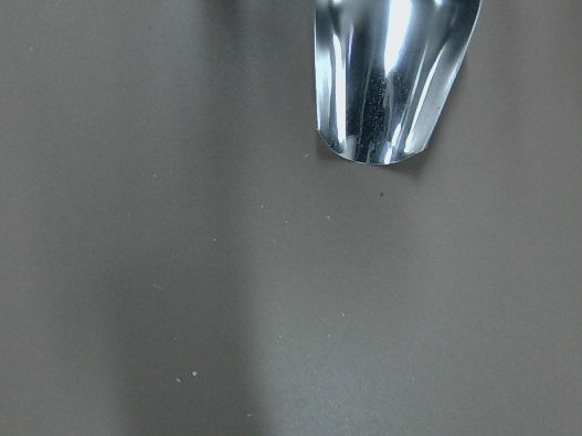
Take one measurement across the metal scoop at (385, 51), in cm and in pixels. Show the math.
Actual size ≈ 9.3 cm
Opposite edges: (315, 51), (466, 51)
Size in pixels = 466 - 315 = 151 px
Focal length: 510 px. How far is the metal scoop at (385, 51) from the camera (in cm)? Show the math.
Depth = focal length * actual size / size in pixels = 510 * 9.3 / 151 = 31.4 cm
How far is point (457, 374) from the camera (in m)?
0.333
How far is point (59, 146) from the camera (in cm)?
33.1
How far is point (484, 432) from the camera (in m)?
0.333
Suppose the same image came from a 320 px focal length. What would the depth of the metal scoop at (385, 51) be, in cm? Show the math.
Depth = focal length * actual size / size in pixels = 320 * 9.3 / 151 = 19.7 cm
